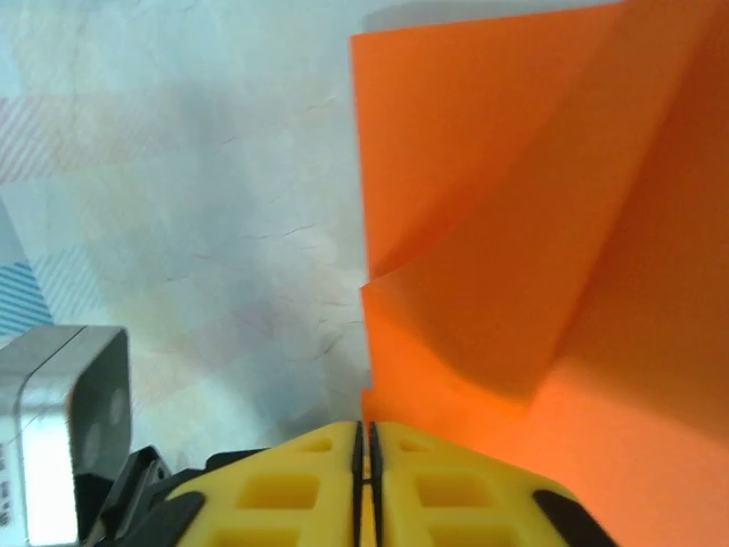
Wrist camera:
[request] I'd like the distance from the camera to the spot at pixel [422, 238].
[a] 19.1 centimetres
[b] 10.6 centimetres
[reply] [b] 10.6 centimetres
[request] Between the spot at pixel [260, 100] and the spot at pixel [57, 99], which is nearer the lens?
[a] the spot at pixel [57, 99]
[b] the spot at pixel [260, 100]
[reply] [b] the spot at pixel [260, 100]
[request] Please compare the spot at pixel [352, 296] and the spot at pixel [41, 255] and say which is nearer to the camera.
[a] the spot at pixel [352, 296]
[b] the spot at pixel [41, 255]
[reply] [a] the spot at pixel [352, 296]
